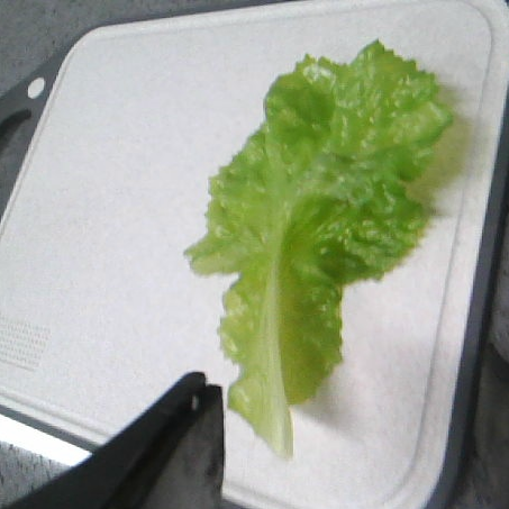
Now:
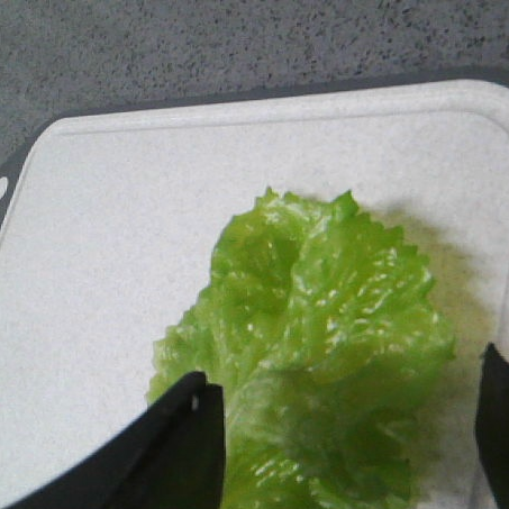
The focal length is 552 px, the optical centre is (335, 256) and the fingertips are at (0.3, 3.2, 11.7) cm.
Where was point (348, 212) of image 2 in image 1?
[377, 51]
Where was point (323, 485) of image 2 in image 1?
[354, 238]
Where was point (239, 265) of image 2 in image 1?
[288, 105]
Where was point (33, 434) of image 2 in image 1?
[92, 265]
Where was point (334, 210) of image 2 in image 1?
[366, 52]
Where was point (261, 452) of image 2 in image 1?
[314, 217]
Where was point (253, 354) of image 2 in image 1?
[303, 158]
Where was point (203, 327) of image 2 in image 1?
[254, 158]
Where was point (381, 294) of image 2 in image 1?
[401, 101]
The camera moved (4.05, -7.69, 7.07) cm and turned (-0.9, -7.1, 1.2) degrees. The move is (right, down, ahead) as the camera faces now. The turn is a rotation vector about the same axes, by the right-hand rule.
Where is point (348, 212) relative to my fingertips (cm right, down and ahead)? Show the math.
Match in image 1: (377, 51)
Lens distortion: small
With the camera's turn undone = (377, 51) rotated by (0.9, 7.1, -1.2) degrees = (443, 36)
Disparity in y = 36 - 212 = -176 px
Pixels from centre = 36 - 256 = -220 px
Depth = (focal length * move down - pixels from centre * move ahead) / disparity = (552 * (-7.69) - (-220) * 7.07) / (-176) = (-4244.88 - (-1555.4)) / (-176) = -2689.48 / (-176) = 15.3 cm
Right of the camera = (x - centre x) * depth / focal length = (348 - 335) * 15.3 / 552 = 0.4 cm
Down from the camera = (y - centre y) * depth / focal length = (212 - 256) * 15.3 / 552 = -1.2 cm
Offset = (right, down, depth) - fingertips = (0.4, -1.2, 15.3) - (0.3, 3.2, 11.7) = (0.1, -4.4, 3.6) cm
If I closed now, would that point be between the fingertips? no
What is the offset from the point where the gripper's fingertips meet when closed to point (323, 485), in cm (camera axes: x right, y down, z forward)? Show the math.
Match in image 1: (354, 238)
Lens distortion: small
With the camera's turn undone = (354, 238) rotated by (0.9, 7.1, -1.2) degrees = (423, 228)
Disparity in y = 228 - 485 = -257 px
Pixels from centre = 228 - 256 = -28 px
Depth = (focal length * move down - pixels from centre * move ahead) / disparity = (552 * (-7.69) - (-28) * 7.07) / (-257) = (-4244.88 - (-197.96)) / (-257) = -4046.92 / (-257) = 15.7 cm
Right of the camera = (x - centre x) * depth / focal length = (323 - 335) * 15.7 / 552 = -0.3 cm
Down from the camera = (y - centre y) * depth / focal length = (485 - 256) * 15.7 / 552 = 6.5 cm
Offset = (right, down, depth) - fingertips = (-0.3, 6.5, 15.7) - (0.3, 3.2, 11.7) = (-0.6, 3.3, 4.0) cm
If I closed now, would that point be between the fingertips? no
